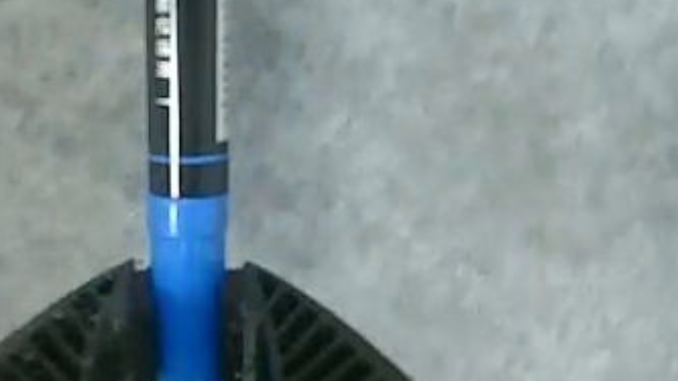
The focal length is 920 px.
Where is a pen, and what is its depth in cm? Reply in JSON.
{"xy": [184, 1], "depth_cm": 12.3}
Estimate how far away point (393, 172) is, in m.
0.198
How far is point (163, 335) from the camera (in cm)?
13.5
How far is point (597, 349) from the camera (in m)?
0.215
